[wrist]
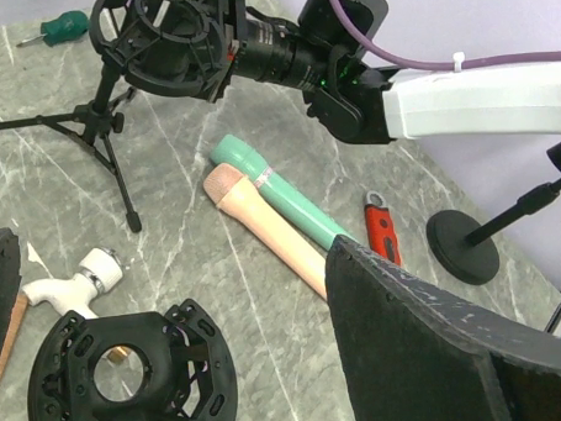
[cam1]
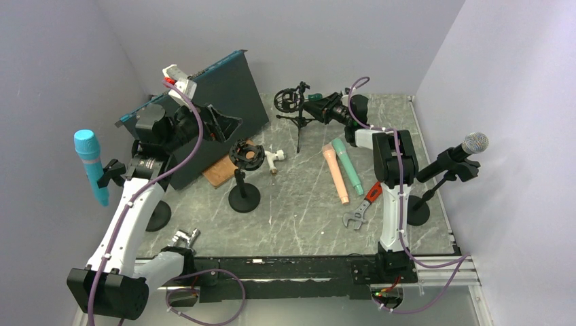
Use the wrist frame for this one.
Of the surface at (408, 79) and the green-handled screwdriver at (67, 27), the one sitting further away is the green-handled screwdriver at (67, 27).
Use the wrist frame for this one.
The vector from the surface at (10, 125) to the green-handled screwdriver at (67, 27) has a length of sixteen centimetres.
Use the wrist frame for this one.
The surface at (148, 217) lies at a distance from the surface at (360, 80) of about twenty-six centimetres.
